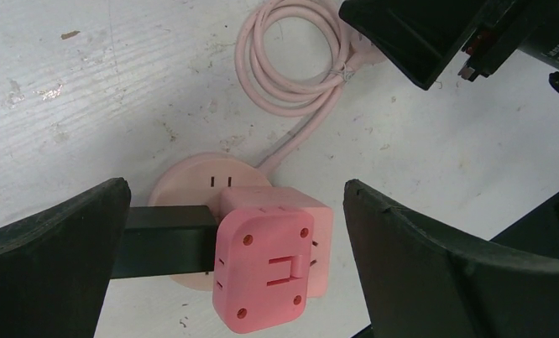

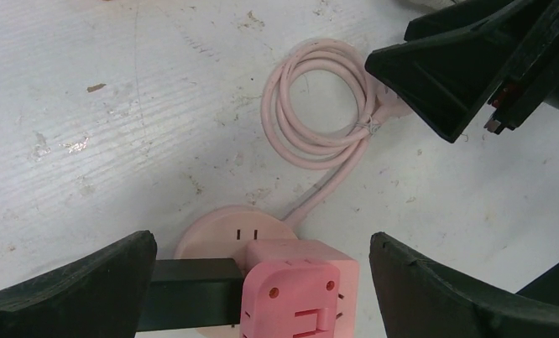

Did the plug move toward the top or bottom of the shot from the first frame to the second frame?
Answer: bottom
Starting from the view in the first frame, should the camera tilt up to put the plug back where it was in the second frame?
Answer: yes
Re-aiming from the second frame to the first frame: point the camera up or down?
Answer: down
